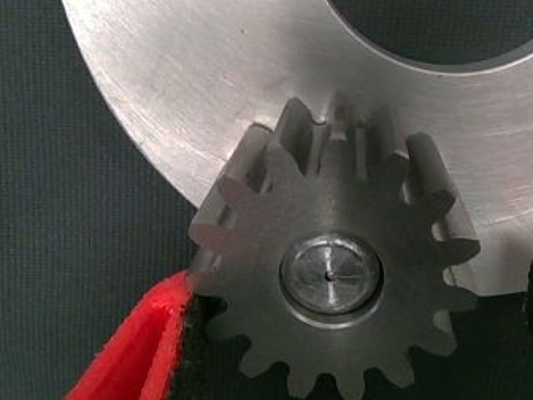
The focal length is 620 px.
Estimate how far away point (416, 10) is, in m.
0.11
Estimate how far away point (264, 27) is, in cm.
10.6
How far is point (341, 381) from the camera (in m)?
0.09
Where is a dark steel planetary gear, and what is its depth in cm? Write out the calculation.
Pixel: (332, 230)
Edge pixels: (193, 238), (465, 261)
Apparent span = √((465 − 193)² + (261 − 238)²) = 273 px
True span ≈ 3.7 cm
Depth = focal length × true span / apparent span = 620 × 3.7 / 273 = 8.4 cm
